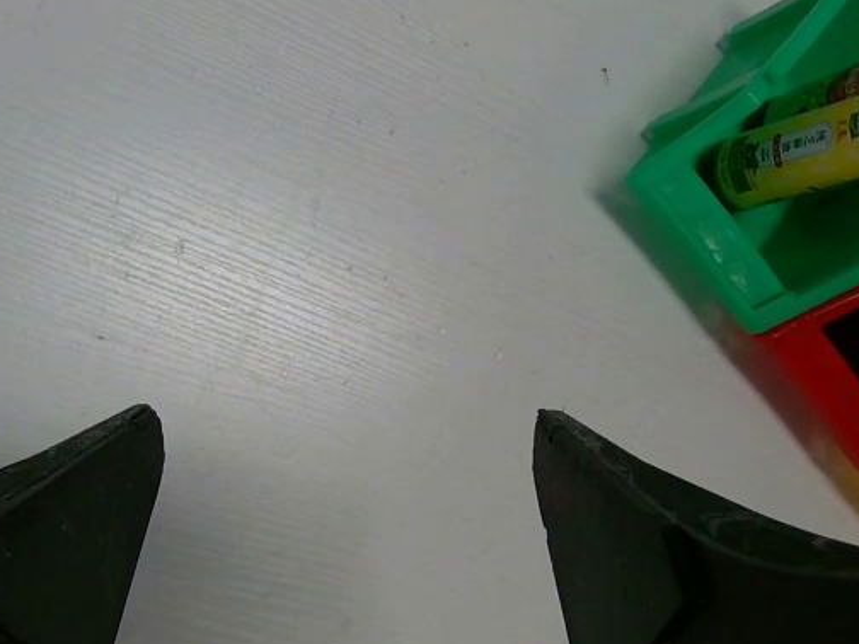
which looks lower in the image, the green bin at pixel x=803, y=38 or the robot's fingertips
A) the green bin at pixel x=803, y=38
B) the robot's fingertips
B

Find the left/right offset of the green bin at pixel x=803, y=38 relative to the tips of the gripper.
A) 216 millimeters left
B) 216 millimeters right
B

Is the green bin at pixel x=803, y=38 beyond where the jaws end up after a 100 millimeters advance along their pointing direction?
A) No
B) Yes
B

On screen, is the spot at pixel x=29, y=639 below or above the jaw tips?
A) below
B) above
A

